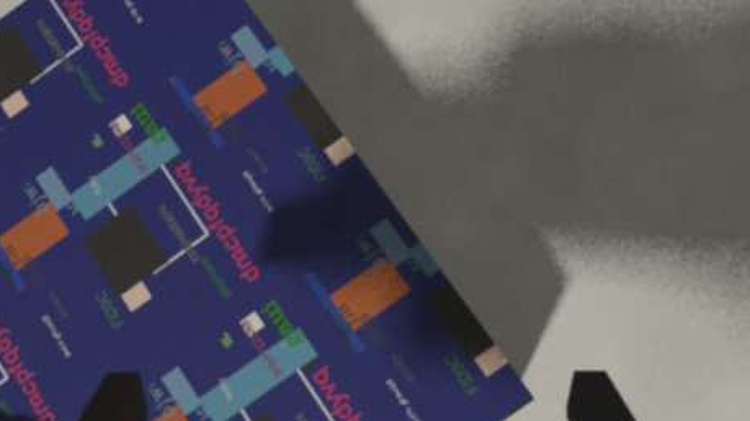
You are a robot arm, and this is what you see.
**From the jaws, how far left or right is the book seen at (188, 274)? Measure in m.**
Close to 0.039m to the left.

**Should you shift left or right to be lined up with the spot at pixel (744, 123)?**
From what I can see, right.

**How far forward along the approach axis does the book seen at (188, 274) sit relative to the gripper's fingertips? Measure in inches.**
Approximately 1.8in.

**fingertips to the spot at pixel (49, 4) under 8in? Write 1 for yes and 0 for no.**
1

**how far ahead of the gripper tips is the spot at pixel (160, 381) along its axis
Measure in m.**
The spot at pixel (160, 381) is 0.031m ahead.

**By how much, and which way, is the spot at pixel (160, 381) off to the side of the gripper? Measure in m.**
Roughly 0.045m to the left for the spot at pixel (160, 381).

